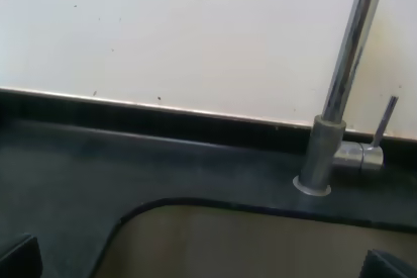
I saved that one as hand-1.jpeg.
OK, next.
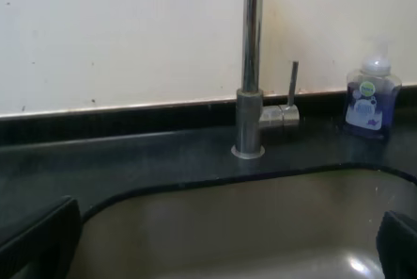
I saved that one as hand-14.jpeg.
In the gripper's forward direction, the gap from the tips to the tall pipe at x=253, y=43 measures 33.8 cm.
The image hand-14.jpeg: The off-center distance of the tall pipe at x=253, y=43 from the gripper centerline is 2.6 cm right.
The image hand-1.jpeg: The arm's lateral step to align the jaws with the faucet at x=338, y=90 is 15.9 cm right.
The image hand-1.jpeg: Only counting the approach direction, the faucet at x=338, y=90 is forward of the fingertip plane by 31.0 cm.
